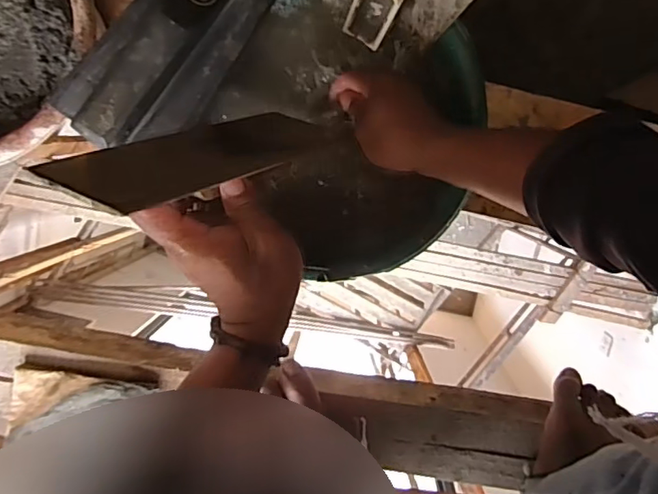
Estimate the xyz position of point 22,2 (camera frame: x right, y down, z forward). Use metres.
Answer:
(-0.255, -0.206, 0.470)

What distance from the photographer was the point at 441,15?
1.296ft

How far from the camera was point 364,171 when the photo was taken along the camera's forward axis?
48.2 centimetres

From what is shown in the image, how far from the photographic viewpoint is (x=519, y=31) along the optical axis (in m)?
1.437

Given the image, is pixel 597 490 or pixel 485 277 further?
pixel 485 277

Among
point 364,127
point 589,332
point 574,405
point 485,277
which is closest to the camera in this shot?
point 364,127

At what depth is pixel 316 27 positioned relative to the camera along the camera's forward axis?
0.471m

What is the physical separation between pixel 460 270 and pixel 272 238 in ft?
5.855

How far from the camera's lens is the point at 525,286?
81.96 inches

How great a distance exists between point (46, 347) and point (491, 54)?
52.13 inches

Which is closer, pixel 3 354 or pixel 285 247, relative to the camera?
pixel 285 247

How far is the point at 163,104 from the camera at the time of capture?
1.354 feet

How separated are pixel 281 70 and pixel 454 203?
7.61 inches

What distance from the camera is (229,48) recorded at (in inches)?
16.18

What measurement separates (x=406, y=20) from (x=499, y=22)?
118.2cm

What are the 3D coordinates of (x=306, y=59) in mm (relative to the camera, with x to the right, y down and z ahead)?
(-20, -168, 477)

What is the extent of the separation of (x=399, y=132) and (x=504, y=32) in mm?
1241

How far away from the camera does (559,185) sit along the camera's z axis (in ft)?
1.013

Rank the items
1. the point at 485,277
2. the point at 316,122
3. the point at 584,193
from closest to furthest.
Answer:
the point at 584,193 → the point at 316,122 → the point at 485,277

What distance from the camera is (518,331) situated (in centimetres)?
218.8

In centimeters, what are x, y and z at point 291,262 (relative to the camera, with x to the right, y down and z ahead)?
(-2.4, 1.0, 37.9)
